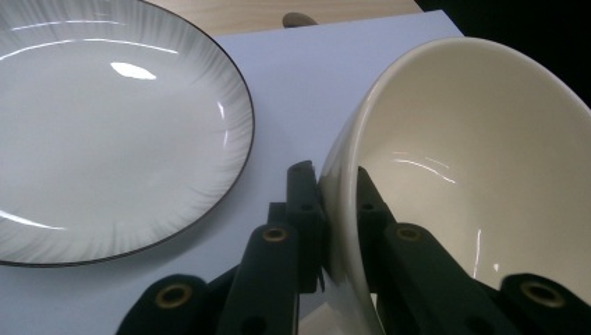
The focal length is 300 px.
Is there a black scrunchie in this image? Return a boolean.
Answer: false
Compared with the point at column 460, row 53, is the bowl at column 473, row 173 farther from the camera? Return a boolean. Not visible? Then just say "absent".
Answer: true
